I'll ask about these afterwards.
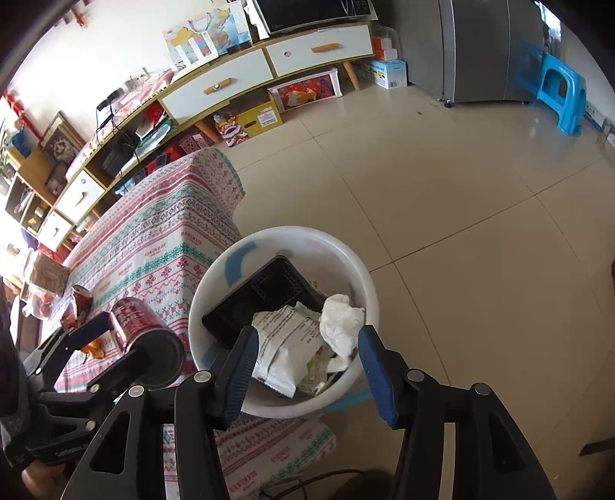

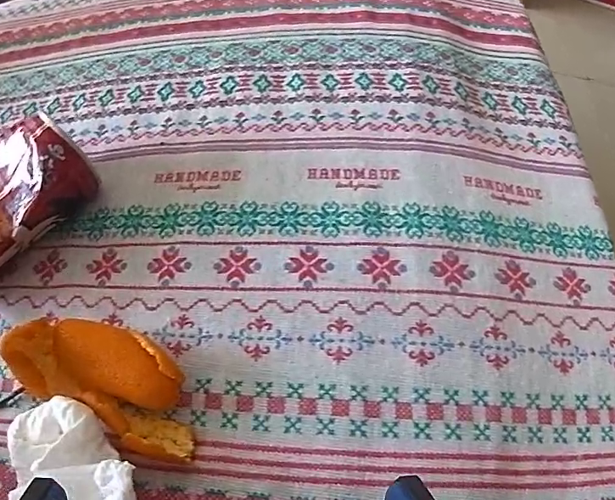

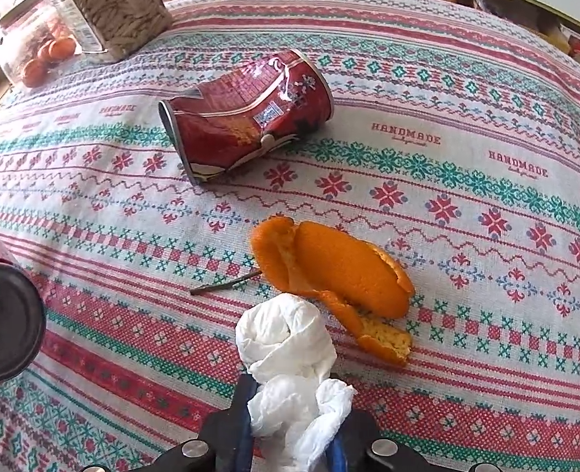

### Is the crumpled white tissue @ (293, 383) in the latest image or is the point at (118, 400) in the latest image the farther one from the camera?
the point at (118, 400) in the latest image

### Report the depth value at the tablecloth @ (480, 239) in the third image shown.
~5.7 inches

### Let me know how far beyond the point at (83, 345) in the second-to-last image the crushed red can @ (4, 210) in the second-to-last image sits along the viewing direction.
~1.1 inches

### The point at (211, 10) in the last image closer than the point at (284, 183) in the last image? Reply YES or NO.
NO

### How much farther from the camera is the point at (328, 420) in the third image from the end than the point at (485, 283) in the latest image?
10.9 inches

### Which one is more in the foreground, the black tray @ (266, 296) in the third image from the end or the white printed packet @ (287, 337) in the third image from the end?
the white printed packet

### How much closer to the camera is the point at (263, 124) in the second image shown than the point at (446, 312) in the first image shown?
7.5 inches

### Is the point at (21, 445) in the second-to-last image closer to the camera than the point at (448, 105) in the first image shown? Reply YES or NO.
YES

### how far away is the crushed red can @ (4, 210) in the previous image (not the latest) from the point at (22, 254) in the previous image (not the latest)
~1.1 inches

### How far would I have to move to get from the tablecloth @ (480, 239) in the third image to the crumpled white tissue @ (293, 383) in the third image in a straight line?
~4.4 inches

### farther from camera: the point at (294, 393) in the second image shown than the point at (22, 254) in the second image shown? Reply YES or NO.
NO

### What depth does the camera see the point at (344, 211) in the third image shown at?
~6.4 inches

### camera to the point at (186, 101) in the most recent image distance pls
~6.2 inches

